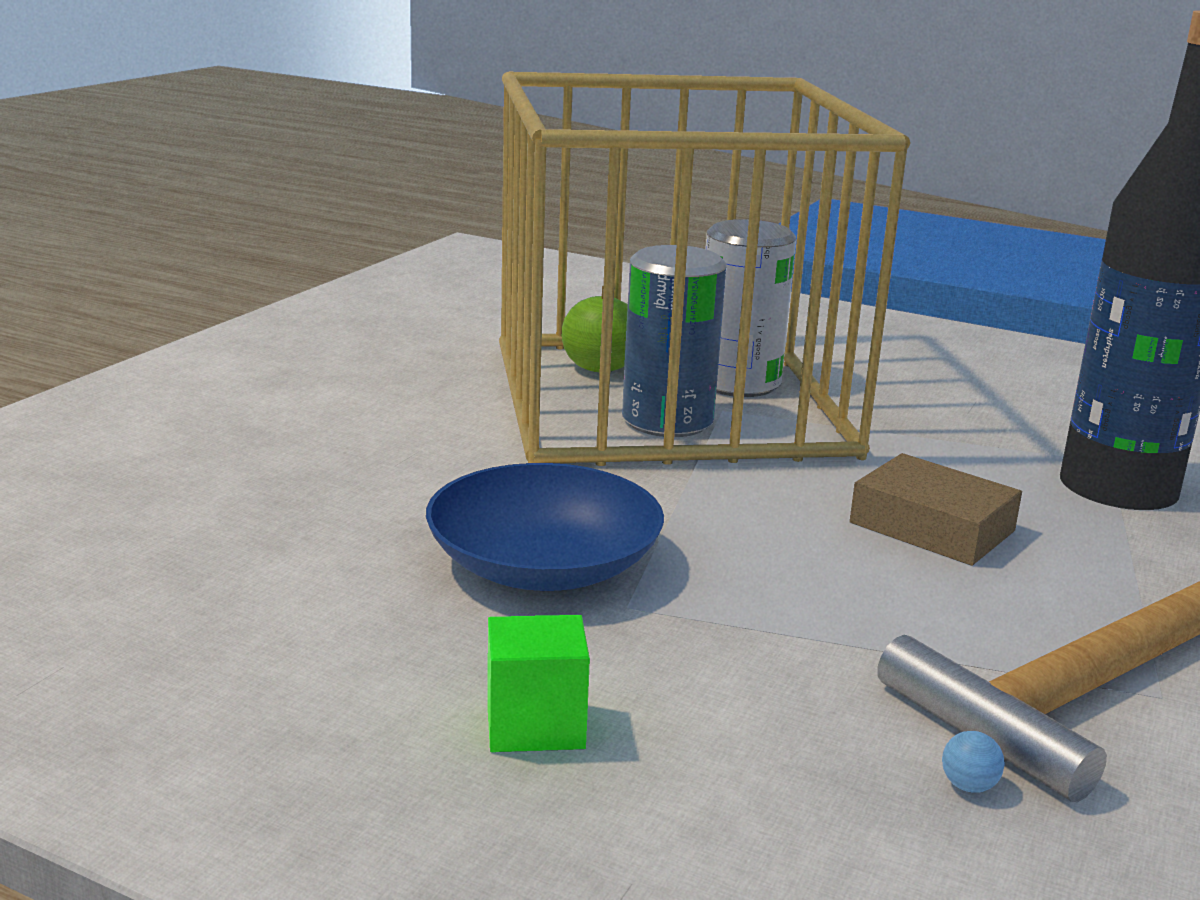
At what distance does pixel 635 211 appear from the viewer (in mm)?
4152

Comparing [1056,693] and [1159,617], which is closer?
[1056,693]

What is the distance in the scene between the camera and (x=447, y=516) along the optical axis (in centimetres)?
77.1

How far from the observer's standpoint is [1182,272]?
31.57 inches

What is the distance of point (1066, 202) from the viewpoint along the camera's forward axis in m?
4.236

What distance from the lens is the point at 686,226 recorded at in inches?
32.86

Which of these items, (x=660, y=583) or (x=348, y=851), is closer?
(x=348, y=851)

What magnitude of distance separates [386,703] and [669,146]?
1.240 feet

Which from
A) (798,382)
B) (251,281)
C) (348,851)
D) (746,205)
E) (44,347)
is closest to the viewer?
(348,851)

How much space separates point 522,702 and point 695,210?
3.718 metres

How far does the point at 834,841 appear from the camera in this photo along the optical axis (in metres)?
0.558

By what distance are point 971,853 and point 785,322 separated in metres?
0.526

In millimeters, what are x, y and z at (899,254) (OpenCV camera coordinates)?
(574, -375, 2584)

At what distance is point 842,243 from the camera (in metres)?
0.952

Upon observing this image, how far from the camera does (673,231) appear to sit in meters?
1.075

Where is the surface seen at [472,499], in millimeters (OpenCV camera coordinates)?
(-75, 29, 793)
